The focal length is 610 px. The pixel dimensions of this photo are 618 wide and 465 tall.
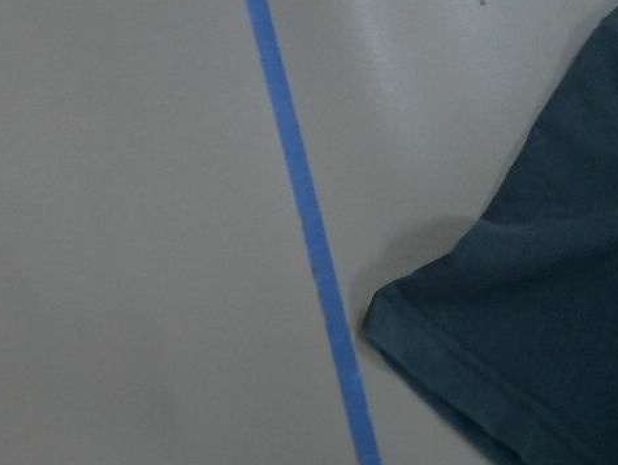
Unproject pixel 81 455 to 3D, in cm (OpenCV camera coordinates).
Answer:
(-8.7, 8.5, 22.9)

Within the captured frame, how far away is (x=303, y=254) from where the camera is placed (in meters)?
0.268

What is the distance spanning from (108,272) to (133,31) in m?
0.111

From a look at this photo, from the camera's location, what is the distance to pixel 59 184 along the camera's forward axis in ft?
0.833

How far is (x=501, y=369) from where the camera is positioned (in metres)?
0.273

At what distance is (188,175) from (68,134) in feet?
0.172

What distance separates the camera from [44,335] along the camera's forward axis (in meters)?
0.237

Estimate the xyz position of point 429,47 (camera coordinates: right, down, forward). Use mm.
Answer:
(61, -93, 310)

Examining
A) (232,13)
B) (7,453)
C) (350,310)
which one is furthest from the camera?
(232,13)

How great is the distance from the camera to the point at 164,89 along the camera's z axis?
0.899ft

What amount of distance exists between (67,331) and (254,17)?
0.546ft

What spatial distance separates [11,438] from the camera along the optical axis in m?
0.226

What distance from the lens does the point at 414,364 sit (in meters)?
0.263

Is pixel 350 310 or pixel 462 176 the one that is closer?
pixel 350 310

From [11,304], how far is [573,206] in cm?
26.1

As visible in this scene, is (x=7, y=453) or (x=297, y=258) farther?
(x=297, y=258)

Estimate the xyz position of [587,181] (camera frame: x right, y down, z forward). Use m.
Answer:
(0.142, -0.026, 0.309)

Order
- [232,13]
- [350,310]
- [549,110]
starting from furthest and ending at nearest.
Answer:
[549,110] > [232,13] > [350,310]

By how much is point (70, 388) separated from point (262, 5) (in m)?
0.193

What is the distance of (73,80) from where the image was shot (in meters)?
0.266

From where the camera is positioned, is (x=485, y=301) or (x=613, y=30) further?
(x=613, y=30)

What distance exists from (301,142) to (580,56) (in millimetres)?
165

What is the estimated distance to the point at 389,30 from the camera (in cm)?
30.7
